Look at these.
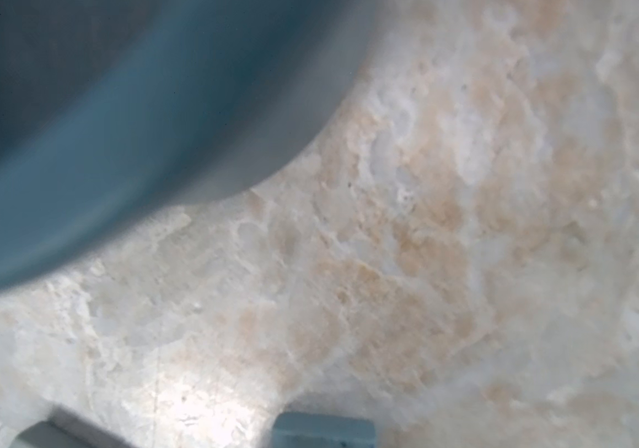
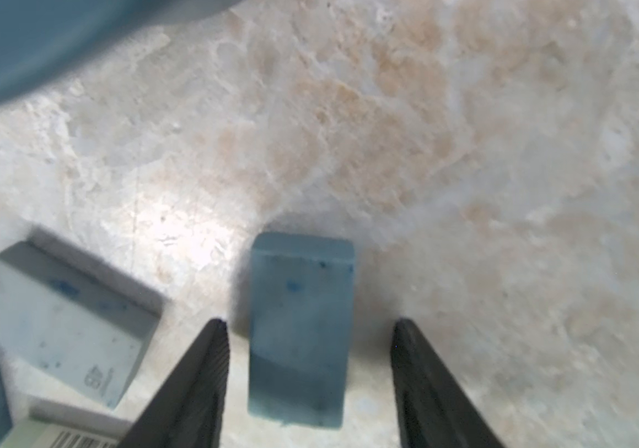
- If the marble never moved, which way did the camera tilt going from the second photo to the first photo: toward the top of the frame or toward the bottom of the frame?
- Toward the top of the frame
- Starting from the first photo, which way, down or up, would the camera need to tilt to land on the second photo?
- Down
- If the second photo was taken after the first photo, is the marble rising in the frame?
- Yes
